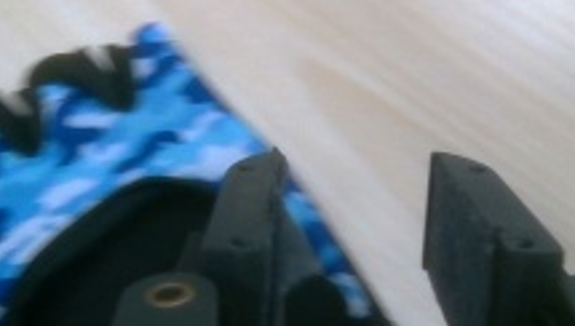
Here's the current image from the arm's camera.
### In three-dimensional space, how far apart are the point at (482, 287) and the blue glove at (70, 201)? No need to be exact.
99 millimetres.

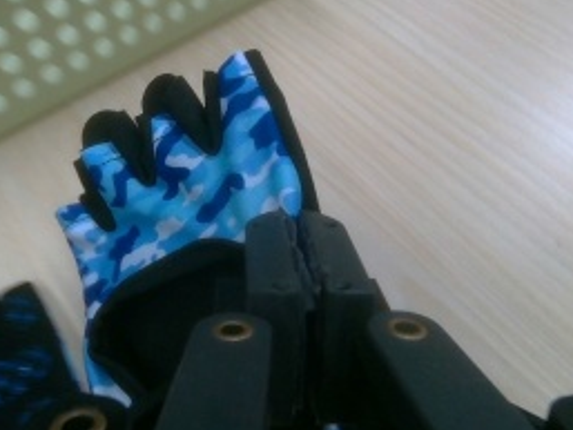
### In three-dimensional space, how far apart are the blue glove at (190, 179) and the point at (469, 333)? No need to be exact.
123 millimetres.

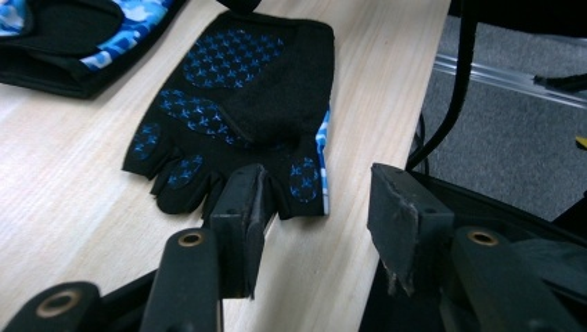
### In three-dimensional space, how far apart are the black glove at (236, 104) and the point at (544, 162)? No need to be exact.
999 millimetres.

